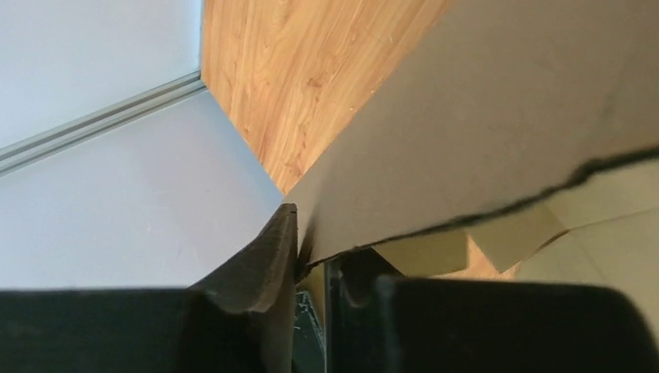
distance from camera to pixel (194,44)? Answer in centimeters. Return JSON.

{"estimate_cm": 72.1}

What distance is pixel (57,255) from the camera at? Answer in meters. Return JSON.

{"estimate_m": 0.642}

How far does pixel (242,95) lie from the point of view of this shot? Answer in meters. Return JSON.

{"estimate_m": 0.662}

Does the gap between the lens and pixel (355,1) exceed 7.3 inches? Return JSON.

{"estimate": true}

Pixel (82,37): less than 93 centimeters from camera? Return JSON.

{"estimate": true}

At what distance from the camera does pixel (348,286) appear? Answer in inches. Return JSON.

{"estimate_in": 3.1}

